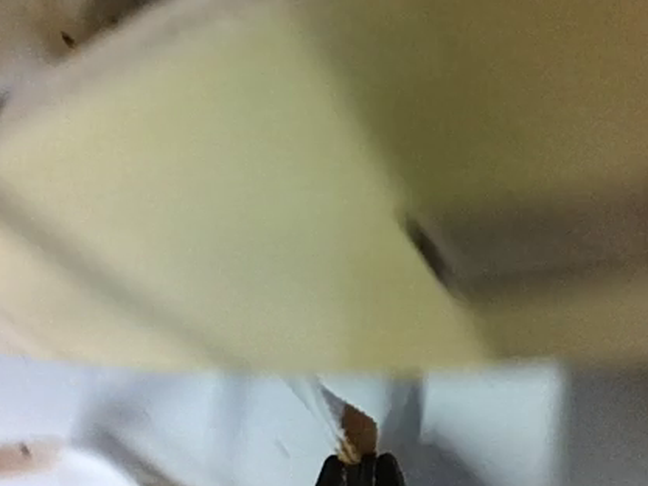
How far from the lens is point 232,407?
14.3 centimetres

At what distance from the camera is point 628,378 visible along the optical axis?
94mm

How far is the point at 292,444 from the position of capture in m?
0.127

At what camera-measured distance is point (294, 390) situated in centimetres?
13.4

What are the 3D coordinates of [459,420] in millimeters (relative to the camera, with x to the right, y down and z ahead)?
(29, 39, 109)

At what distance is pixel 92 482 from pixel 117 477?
12 millimetres

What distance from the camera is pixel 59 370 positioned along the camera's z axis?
19.3 cm

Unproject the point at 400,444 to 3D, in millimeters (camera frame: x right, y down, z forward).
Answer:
(16, 45, 112)

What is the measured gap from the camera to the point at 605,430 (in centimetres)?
9.1

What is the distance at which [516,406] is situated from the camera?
104 mm

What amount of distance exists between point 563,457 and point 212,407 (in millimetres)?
95

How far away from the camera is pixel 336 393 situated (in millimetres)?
127

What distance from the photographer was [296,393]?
134 mm

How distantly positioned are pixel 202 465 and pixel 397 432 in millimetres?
57

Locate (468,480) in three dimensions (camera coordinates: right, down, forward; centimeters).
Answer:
(2.9, 4.9, 10.0)

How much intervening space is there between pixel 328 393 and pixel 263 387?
0.067 feet
